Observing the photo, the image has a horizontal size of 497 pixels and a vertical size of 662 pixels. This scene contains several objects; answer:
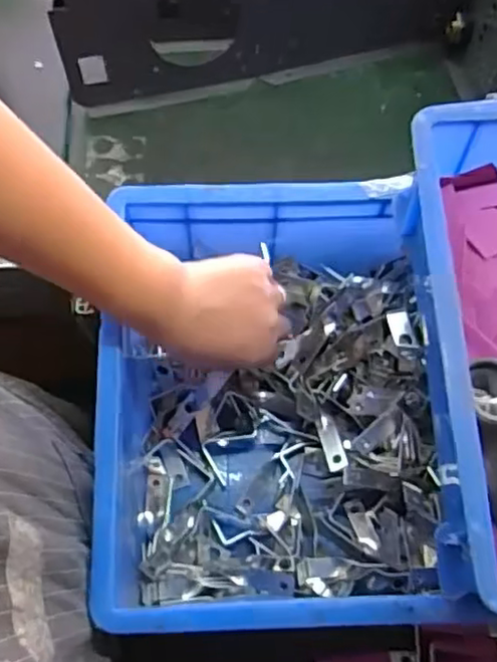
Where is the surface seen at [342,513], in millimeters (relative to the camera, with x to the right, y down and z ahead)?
(76, 147, 521)

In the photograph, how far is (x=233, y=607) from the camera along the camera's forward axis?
37.2 centimetres

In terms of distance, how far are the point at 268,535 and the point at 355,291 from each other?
0.685 feet

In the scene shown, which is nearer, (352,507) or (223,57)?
(352,507)

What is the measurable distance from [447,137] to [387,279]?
0.154 metres

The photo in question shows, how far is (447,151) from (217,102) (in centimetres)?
32.3

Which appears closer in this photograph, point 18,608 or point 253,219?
point 18,608

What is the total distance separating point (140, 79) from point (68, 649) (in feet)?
1.755

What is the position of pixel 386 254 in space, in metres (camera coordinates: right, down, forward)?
(0.111, -0.061, 0.546)

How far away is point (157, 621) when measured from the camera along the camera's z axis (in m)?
0.363

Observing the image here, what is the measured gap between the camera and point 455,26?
679 millimetres

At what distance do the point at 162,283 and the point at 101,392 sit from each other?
0.086 metres

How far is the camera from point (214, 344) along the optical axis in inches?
17.22

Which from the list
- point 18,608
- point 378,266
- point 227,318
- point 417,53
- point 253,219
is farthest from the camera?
point 417,53

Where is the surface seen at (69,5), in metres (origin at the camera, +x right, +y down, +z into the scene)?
(-0.154, -0.278, 0.584)

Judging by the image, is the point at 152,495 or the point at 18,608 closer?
the point at 18,608

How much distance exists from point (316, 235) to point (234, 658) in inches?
12.97

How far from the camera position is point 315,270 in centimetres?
54.8

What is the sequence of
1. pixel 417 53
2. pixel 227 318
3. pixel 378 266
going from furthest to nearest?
pixel 417 53
pixel 378 266
pixel 227 318

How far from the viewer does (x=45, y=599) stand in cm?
32.0

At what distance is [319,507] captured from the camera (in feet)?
1.720

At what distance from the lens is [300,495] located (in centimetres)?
52.4

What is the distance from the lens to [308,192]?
48.2cm
